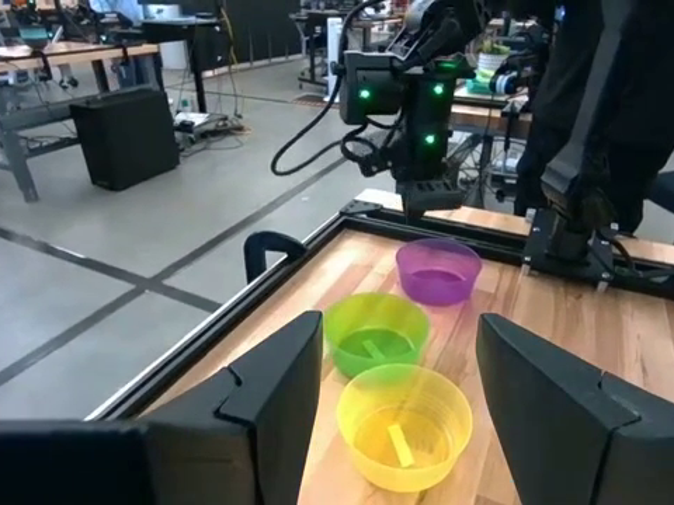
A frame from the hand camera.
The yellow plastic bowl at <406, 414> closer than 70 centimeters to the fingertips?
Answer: Yes.
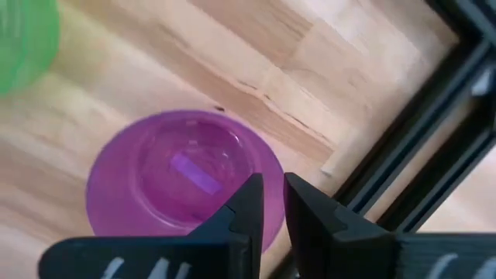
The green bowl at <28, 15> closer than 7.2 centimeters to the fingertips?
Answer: No.
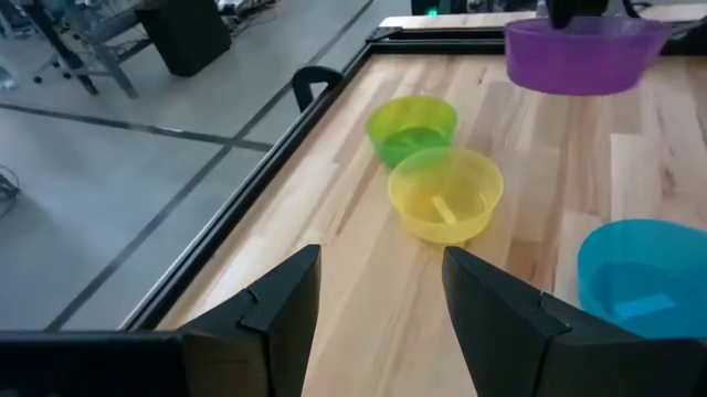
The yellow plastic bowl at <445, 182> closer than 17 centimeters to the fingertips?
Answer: No.
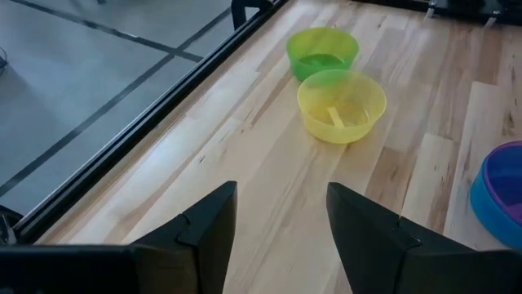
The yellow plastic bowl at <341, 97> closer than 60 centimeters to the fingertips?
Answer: Yes.
